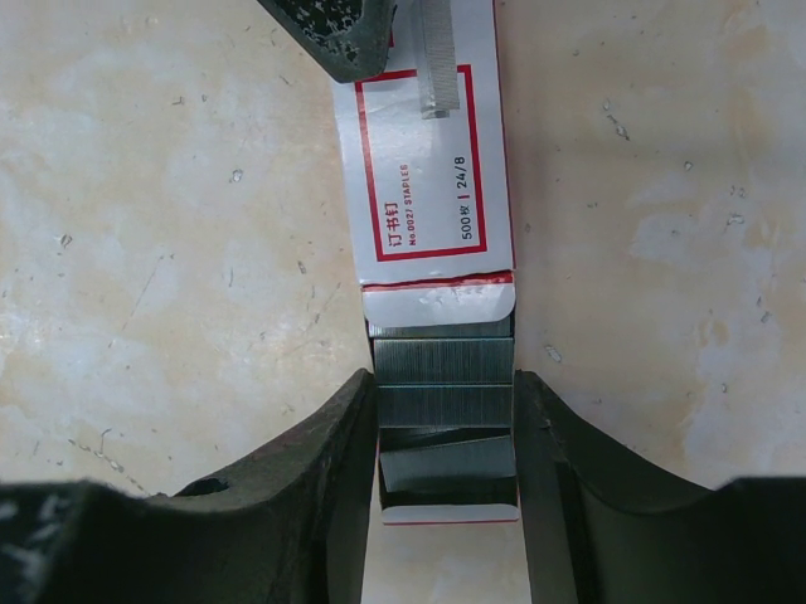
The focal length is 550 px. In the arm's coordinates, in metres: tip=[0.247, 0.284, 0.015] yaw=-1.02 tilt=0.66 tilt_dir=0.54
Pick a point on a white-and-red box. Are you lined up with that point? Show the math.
White-and-red box: at (423, 164)
Going straight down, the gripper lands at: (451, 380)
Gap right in the picture: about -0.006 m
Gap up in the picture: about 0.057 m
Picture right, in the arm's axes = (cos(yaw), sin(yaw)) = (cos(-1.02), sin(-1.02)) = (0.523, -0.852)
Picture up, in the arm's axes = (-sin(yaw), cos(yaw)) = (0.852, 0.523)
Move = gap right * picture right + gap up * picture up = -0.006 * (0.523, -0.852) + 0.057 * (0.852, 0.523) = (0.045, 0.035) m
Target = tip + move = (0.247, 0.284) + (0.045, 0.035) = (0.292, 0.319) m
Length of the move = sqrt(0.045^2 + 0.035^2) = 0.057 m
Lined up (within 0.02 m)? 0.057 >= 0.02, so no
